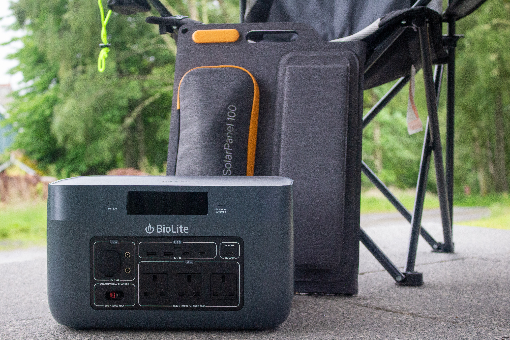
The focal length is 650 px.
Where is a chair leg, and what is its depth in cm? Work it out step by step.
Location: (436, 137)
Edges: (422, 27), (450, 252)
Size in pixels = sqrt((450 - 422)**2 + (252 - 27)**2) = 227 px
Real size ~ 48.1 cm
Distance from the camera = focal length * real size / size in pixels = 650 * 48.1 / 227 = 137.7 cm
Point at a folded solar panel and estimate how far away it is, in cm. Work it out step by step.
Location: (281, 131)
Edges: (217, 25), (356, 292)
Size in pixels = sqrt((356 - 217)**2 + (292 - 25)**2) = 301 px
Real size ~ 57.6 cm
Distance from the camera = focal length * real size / size in pixels = 650 * 57.6 / 301 = 124.4 cm
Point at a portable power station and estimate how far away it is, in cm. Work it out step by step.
Location: (170, 251)
Edges: (47, 251), (292, 251)
Size in pixels = 292 - 47 = 245 px
Real size ~ 38.0 cm
Distance from the camera = focal length * real size / size in pixels = 650 * 38.0 / 245 = 100.8 cm
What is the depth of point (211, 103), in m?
1.256
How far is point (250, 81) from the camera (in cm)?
127.4
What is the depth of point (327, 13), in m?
1.492
